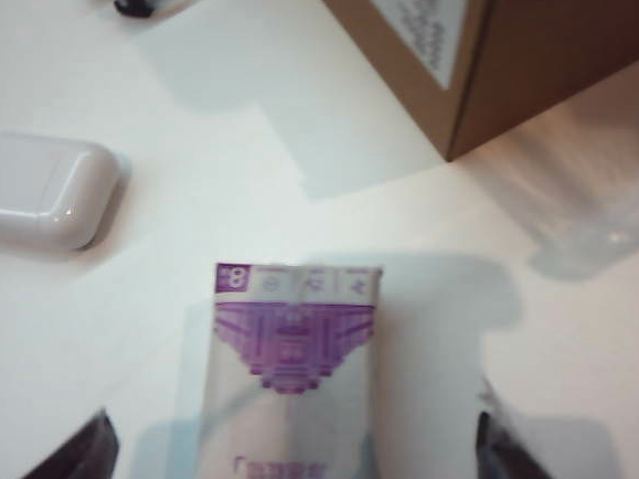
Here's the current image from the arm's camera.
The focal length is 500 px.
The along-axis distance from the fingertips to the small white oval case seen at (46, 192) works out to 10.0 cm.
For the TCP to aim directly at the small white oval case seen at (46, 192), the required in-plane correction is 9.8 cm left and 0.4 cm up.
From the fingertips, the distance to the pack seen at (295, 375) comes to 4.4 cm.
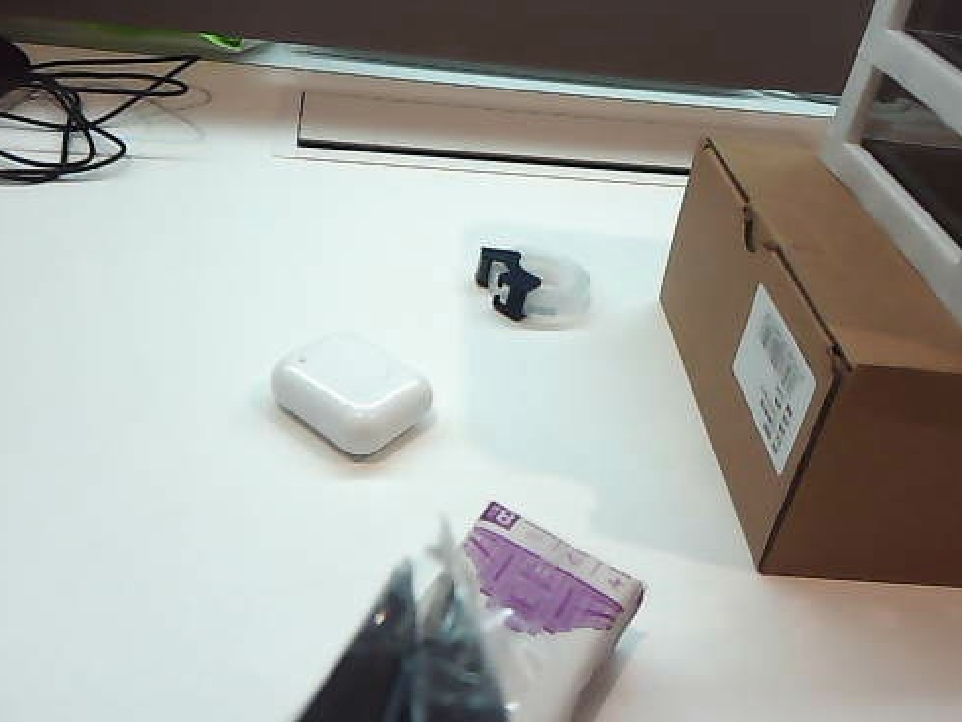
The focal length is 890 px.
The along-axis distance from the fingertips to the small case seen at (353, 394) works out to 19.2 cm.
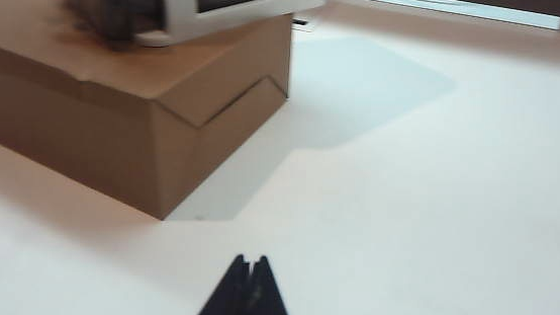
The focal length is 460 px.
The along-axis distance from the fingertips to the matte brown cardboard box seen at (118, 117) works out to 16.1 cm.
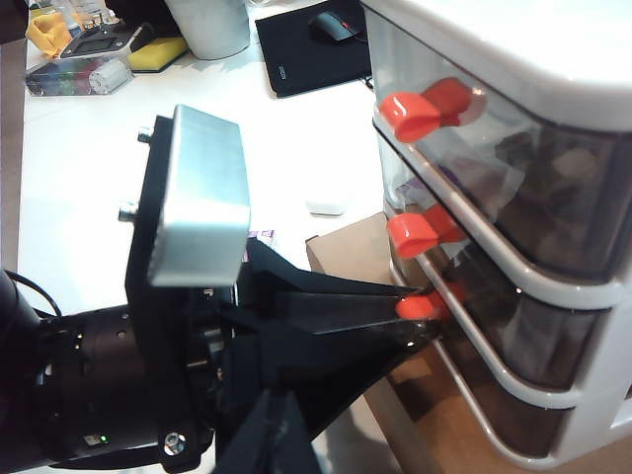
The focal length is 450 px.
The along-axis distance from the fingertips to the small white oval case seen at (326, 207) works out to 34.0 cm.
